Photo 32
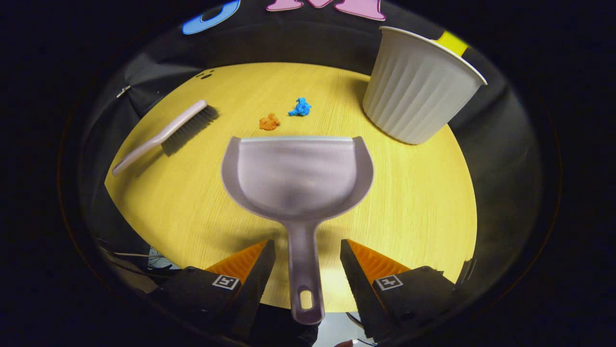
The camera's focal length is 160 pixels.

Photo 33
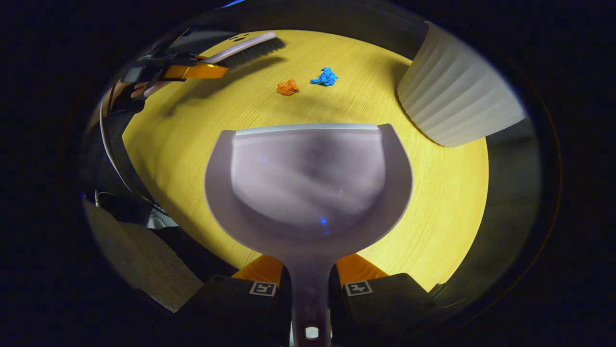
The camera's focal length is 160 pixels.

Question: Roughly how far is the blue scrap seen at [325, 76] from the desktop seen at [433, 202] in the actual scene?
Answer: My estimate is 29.8cm.

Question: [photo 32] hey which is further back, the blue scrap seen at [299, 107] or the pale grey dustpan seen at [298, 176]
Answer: The blue scrap is farther.

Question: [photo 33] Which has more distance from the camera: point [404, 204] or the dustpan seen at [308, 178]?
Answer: The dustpan seen at [308, 178] is deeper.

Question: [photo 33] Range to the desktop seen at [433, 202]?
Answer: That's 18.5cm.

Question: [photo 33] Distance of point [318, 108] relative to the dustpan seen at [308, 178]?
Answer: That's roughly 13.3cm.

